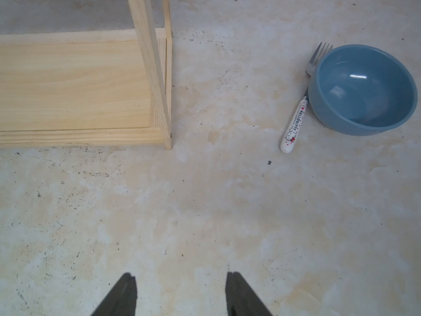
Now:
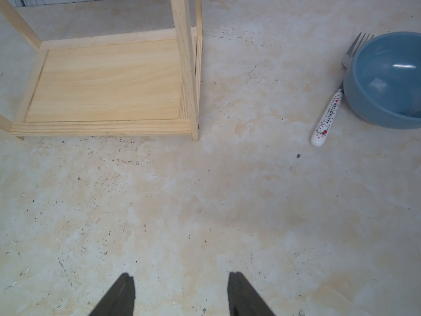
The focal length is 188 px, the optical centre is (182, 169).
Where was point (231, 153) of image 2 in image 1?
[205, 161]
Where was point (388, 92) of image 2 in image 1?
[346, 100]
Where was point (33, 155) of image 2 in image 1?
out of view
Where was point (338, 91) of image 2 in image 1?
[303, 98]
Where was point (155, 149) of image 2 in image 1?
[126, 159]
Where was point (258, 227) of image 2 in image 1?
[234, 236]
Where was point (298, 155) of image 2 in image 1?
[269, 162]
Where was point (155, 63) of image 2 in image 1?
[122, 66]
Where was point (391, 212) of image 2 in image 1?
[351, 213]
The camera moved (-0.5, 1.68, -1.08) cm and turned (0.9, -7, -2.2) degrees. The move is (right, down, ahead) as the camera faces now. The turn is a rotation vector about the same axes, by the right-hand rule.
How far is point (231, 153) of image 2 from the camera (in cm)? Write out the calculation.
Same point in image 1: (205, 161)
Lens distortion: small
Corrected for the turn = (205, 161) rotated by (-0.9, 7, 2.2) degrees = (229, 165)
Disparity in y = 165 − 153 = 12 px
Pixels from centre = 165 − 169 = -4 px
Depth = (focal length × move down − pixels from centre × move ahead) / disparity = (188 × 1.68 − (-4) × (-1.08)) / 12 = (315.84 − 4.32) / 12 = 311.52 / 12 = 26.0 cm
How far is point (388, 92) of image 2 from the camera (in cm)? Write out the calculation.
Same point in image 1: (346, 100)
Lens distortion: small, but non-square pixels can throw off triangulation
Depth by eye ≈ 24.6 cm
